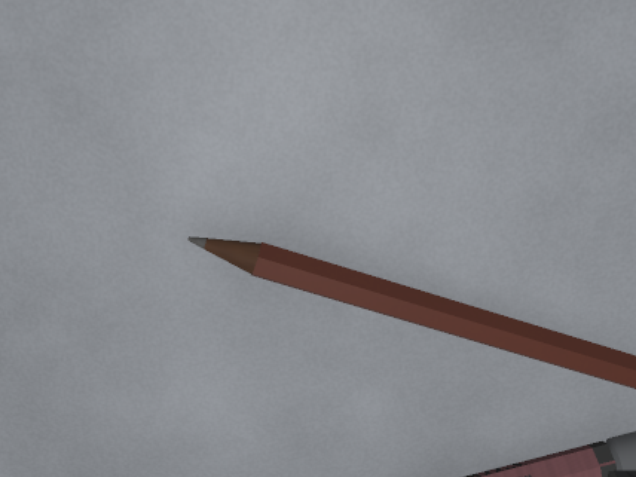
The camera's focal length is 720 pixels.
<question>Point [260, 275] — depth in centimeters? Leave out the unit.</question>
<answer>13.3</answer>
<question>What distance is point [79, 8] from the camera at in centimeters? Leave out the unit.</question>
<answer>12.1</answer>
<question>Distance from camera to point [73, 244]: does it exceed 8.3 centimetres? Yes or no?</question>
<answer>yes</answer>
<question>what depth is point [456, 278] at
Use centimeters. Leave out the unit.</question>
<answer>14.2</answer>
